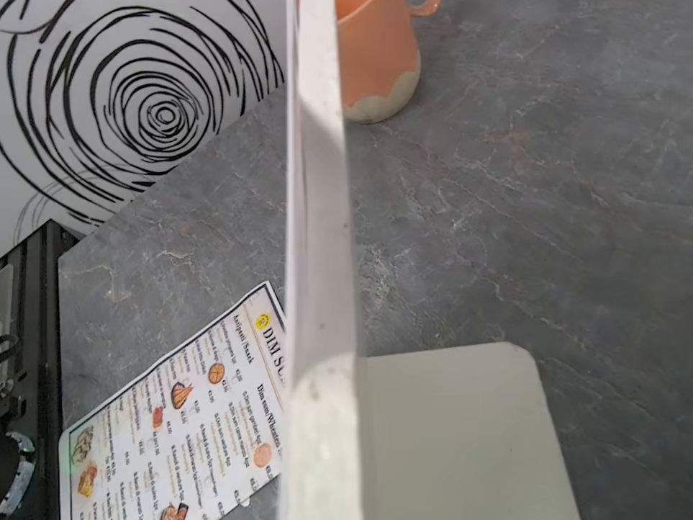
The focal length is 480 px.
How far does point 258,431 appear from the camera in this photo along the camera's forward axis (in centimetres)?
30.9

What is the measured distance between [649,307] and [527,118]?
0.540ft

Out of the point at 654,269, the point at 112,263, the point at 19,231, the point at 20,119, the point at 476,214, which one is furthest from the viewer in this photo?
the point at 19,231

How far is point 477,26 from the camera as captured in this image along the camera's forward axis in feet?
1.475

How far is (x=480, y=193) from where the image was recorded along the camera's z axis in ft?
1.121

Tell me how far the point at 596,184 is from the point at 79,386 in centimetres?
42.6

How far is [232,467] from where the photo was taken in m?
0.303

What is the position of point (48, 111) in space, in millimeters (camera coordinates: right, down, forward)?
(-320, -147, 531)

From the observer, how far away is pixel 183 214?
48.6cm

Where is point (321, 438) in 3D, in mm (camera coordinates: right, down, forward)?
(-4, 23, 66)

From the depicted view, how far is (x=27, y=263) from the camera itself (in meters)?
0.556

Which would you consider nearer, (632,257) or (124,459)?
(632,257)

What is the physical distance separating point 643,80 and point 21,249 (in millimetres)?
650

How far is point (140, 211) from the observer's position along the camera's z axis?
52.3 cm

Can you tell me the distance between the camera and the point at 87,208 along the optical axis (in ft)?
1.979

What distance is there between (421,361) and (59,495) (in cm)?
29.0

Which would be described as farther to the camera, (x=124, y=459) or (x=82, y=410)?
(x=82, y=410)

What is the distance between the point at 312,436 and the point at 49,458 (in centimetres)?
40.4

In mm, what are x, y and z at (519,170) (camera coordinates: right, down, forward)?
(120, -57, 339)

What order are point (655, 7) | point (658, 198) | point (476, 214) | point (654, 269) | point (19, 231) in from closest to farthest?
1. point (654, 269)
2. point (658, 198)
3. point (476, 214)
4. point (655, 7)
5. point (19, 231)

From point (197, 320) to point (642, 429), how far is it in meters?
0.312

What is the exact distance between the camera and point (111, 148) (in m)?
0.576

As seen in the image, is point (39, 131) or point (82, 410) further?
point (39, 131)
